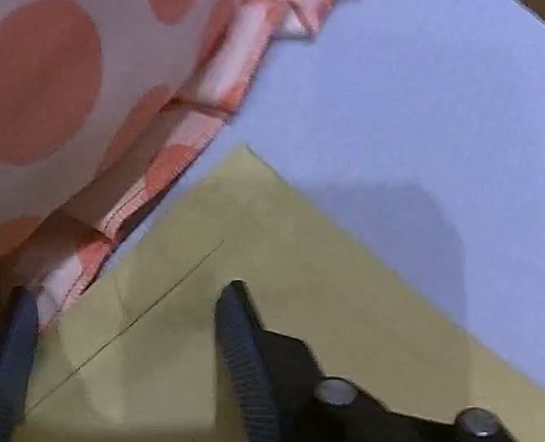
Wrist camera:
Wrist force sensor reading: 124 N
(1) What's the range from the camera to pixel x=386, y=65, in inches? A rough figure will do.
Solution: 7
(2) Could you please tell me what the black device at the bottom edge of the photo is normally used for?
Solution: It is a gripper, normally used for grasping and holding objects.
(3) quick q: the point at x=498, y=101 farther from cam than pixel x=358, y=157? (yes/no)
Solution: yes
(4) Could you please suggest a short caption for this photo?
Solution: A robot gripper hovers over yellowish fabric beside a polka-dot cloth.
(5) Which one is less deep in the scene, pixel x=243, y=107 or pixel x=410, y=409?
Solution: pixel x=410, y=409
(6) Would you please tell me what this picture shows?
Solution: It shows a dark gripper at the bottom edge above a yellowish-tan piece of cloth, with a pale cloth with reddish dots at the upper left and a plain bluish surface behind them.
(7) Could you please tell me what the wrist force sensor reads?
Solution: The wrist force sensor reads 124 N.
